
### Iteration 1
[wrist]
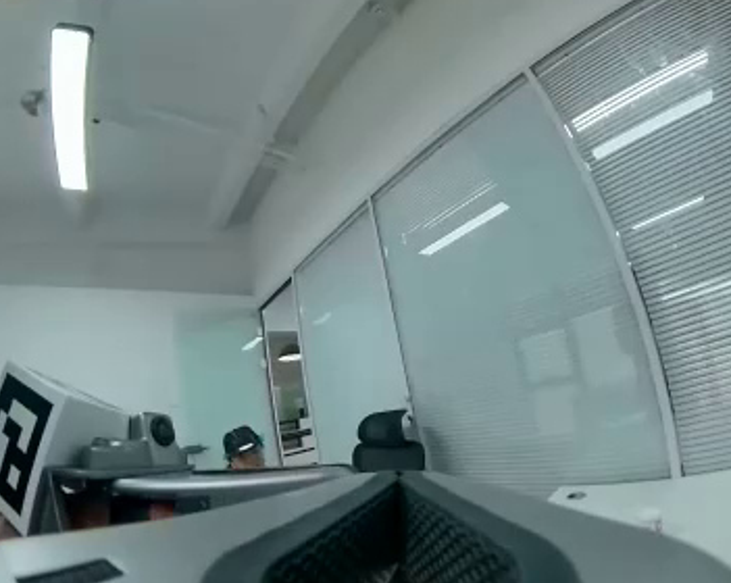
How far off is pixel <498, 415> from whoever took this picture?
109 centimeters

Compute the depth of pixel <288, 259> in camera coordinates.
261 centimeters

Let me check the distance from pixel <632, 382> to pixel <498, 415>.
51 centimeters

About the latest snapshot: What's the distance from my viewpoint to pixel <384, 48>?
181 centimeters


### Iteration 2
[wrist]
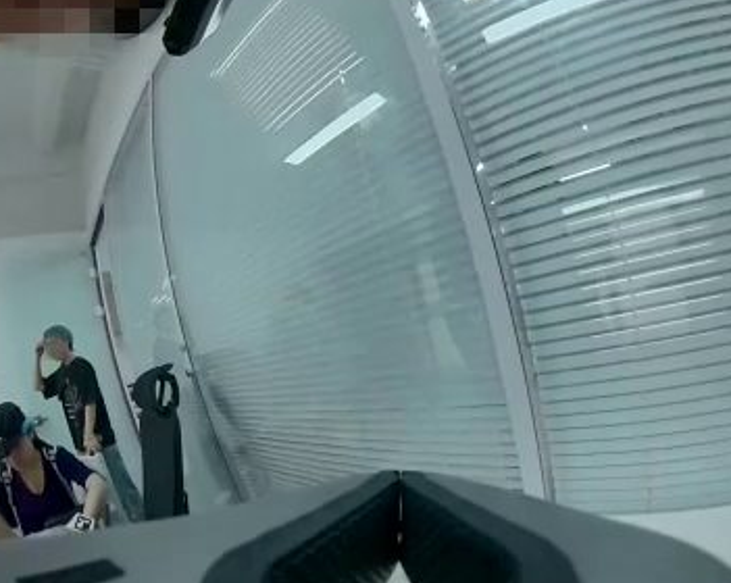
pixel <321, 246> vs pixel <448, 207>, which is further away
pixel <321, 246>

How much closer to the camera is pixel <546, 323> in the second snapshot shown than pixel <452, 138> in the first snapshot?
99 centimeters

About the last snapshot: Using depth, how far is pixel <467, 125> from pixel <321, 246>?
32 centimeters

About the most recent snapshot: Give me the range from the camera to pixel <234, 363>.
85 centimeters

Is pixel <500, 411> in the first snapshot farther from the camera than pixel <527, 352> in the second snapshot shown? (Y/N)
Y

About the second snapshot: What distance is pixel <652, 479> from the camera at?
28 centimeters

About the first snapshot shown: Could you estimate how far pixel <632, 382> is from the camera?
73 centimeters

